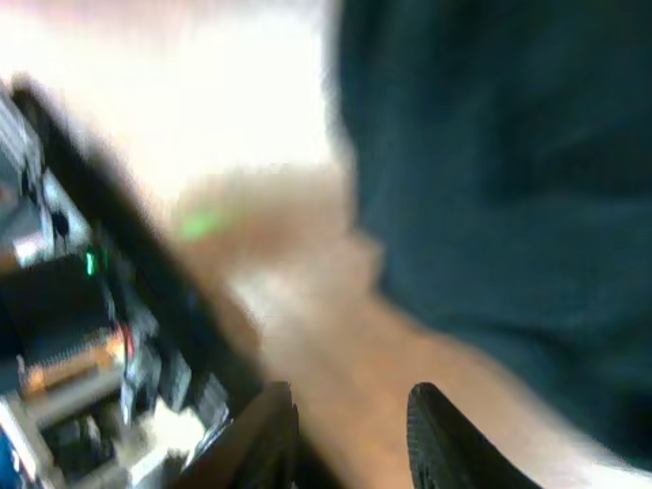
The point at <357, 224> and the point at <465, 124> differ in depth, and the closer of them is the point at <465, 124>.
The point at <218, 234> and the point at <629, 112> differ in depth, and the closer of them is the point at <629, 112>.
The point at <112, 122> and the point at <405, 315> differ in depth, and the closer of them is the point at <405, 315>.
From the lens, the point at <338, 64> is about 15.0 cm away.
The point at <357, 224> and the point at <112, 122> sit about 20.3 cm from each other.
